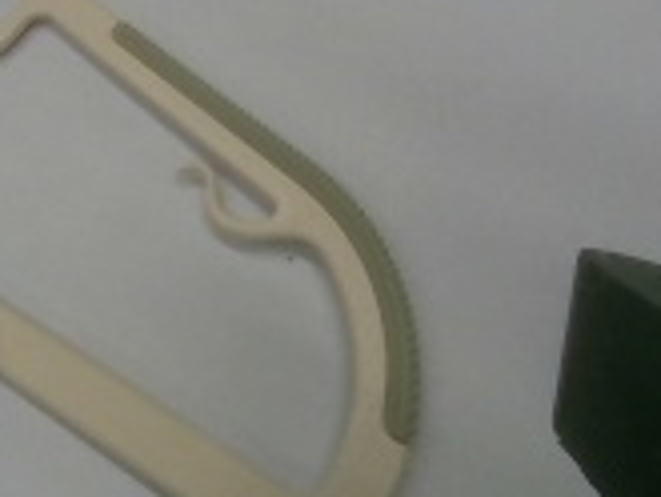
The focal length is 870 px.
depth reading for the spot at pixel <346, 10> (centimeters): 21.6
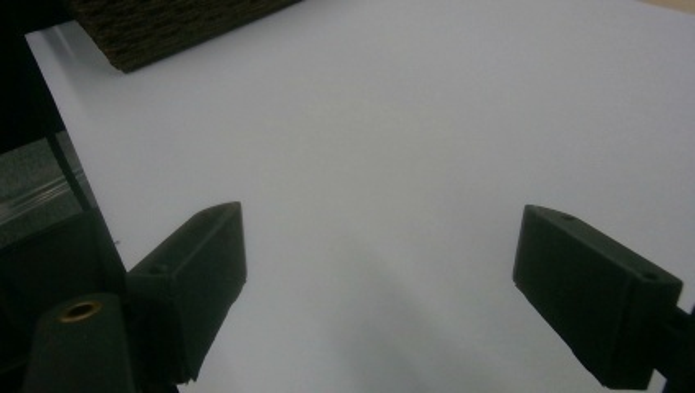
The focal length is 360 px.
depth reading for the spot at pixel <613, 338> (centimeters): 6.9
